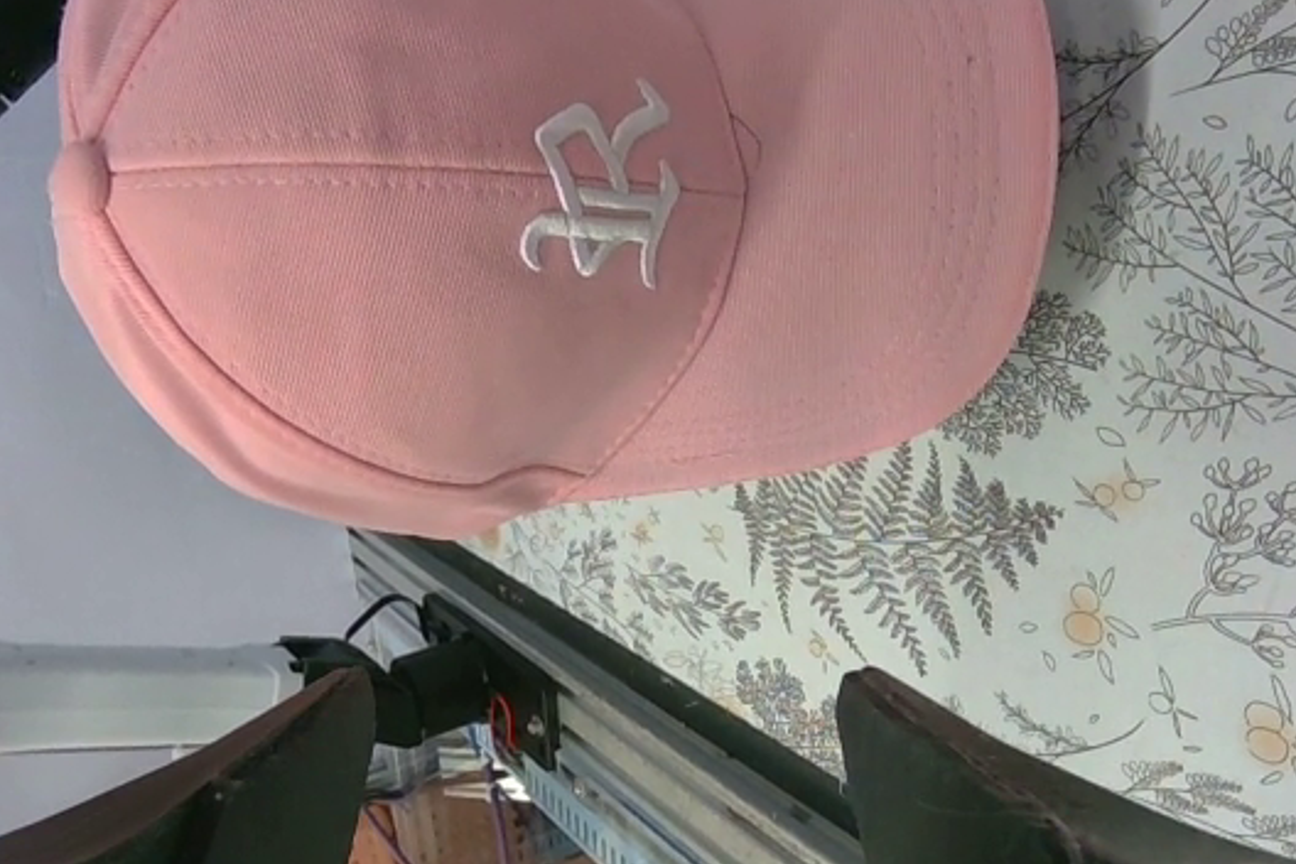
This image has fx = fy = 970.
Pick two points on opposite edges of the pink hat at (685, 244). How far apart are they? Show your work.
Real span: about 23.2 cm
Opposite edges: (60, 244), (1044, 244)
Span in the image = 1044 - 60 = 984 px
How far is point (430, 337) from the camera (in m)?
0.209
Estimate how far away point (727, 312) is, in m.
0.250
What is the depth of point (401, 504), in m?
0.247
